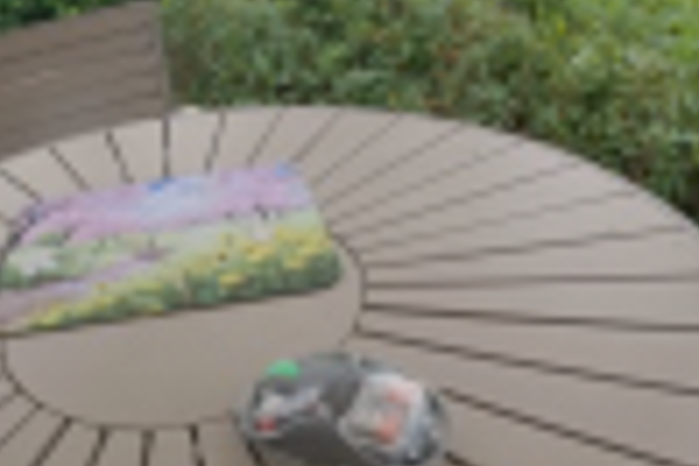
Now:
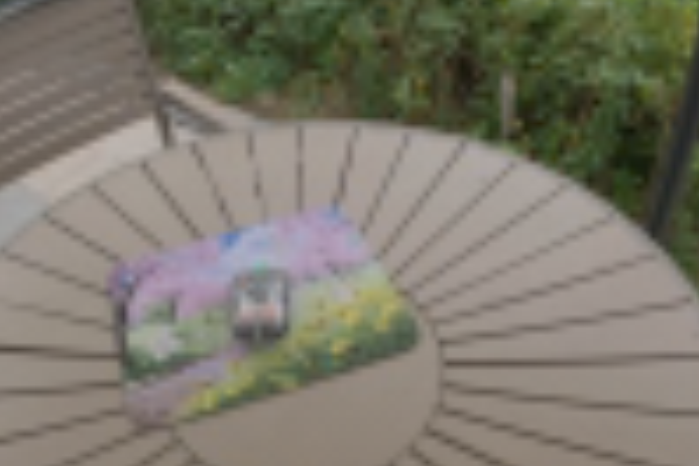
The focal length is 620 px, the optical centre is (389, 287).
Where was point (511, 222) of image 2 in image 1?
[500, 188]
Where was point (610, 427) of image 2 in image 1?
[601, 403]
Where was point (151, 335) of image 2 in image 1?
[31, 256]
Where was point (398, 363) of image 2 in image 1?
[303, 301]
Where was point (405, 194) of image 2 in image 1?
[377, 159]
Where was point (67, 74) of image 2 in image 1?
[82, 82]
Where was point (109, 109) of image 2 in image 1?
[121, 124]
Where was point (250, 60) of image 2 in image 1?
hidden
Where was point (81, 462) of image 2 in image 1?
out of view
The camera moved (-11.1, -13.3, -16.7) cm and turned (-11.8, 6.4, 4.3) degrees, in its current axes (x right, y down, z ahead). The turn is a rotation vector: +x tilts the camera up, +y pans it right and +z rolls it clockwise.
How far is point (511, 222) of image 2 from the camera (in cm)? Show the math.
Same point in image 1: (500, 188)
Lens distortion: small
Without the rotation = (500, 188) rotated by (11.8, -6.4, -4.3) degrees = (421, 47)
Shift in y = 47 − 222 = -175 px
Pixels from centre = 47 − 287 = -240 px
Depth = (focal length × move down − pixels from centre × move ahead) / shift = (620 × (-13.3) − (-240) × (-16.7)) / (-175) = (-8246 − 4008) / (-175) = -12254 / (-175) = 70.0 cm
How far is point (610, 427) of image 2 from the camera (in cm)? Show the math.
Same point in image 1: (601, 403)
Lens distortion: too large to triangulate
Depth ≈ 50.3 cm
